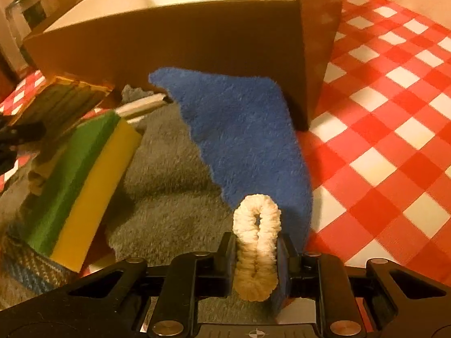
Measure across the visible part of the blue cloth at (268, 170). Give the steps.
Actual size ≈ 12.2 cm
Opposite edges: (208, 74), (308, 235)
Size in pixels = √((308 − 208)² + (235 − 74)²) = 190 px
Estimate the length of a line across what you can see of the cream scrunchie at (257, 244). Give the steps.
Actual size ≈ 5.0 cm
Opposite edges: (256, 194), (256, 302)
Size in pixels = 302 − 194 = 108 px
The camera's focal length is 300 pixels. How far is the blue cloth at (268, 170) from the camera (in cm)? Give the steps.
Depth = focal length × actual size / size in pixels = 300 × 12.2 / 190 = 19.3 cm
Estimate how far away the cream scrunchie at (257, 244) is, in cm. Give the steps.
Depth = focal length × actual size / size in pixels = 300 × 5.0 / 108 = 13.9 cm
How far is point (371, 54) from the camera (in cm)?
30.0
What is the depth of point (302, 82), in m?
0.208
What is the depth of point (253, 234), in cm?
13.5
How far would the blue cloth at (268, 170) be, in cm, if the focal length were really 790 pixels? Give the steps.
Depth = focal length × actual size / size in pixels = 790 × 12.2 / 190 = 50.7 cm
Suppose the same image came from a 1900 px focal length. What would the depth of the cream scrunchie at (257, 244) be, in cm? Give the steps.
Depth = focal length × actual size / size in pixels = 1900 × 5.0 / 108 = 88.0 cm
